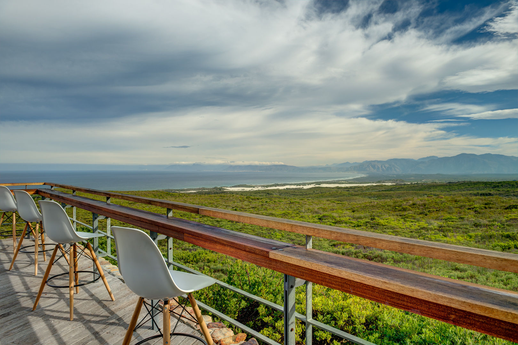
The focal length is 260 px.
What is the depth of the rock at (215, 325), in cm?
255.5
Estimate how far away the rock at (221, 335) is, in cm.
241.6
